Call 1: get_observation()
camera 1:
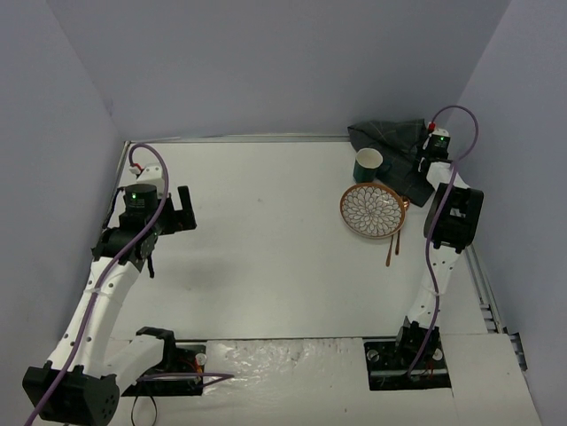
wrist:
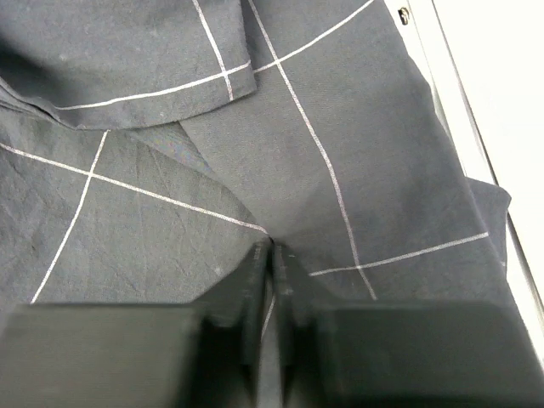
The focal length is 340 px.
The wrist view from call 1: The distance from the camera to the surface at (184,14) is 4.8 inches.
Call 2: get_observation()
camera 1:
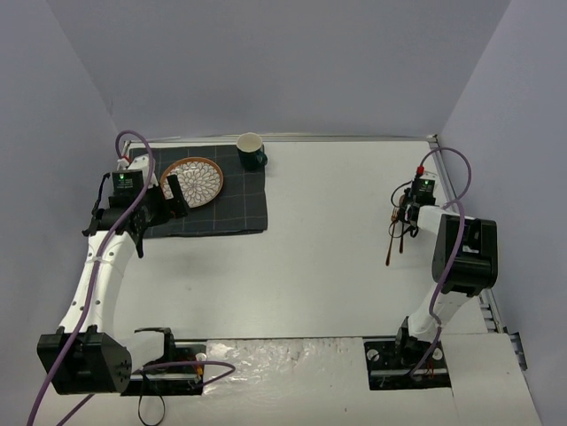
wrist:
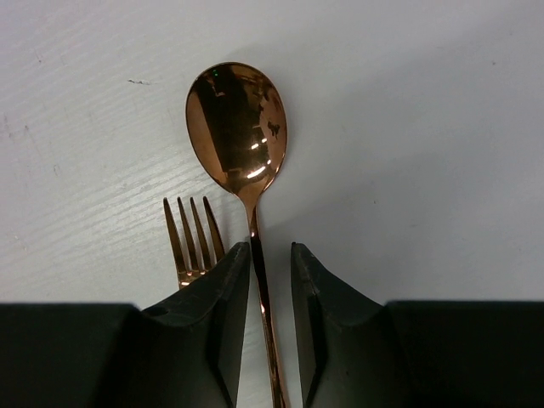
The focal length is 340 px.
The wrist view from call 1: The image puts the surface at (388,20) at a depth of 5.4 inches.
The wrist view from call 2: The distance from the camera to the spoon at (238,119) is 5.2 inches.
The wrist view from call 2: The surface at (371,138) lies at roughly 5.7 inches from the camera.
